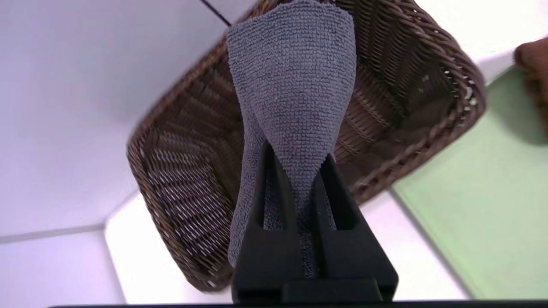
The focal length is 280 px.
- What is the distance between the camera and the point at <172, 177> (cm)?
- approximately 31.7cm
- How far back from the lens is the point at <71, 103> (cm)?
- approximately 26.5cm
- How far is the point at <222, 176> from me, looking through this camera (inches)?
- approximately 14.3in
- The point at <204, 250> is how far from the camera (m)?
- approximately 0.281m
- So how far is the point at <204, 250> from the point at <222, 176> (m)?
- approximately 0.108m
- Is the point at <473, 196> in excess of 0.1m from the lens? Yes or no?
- yes
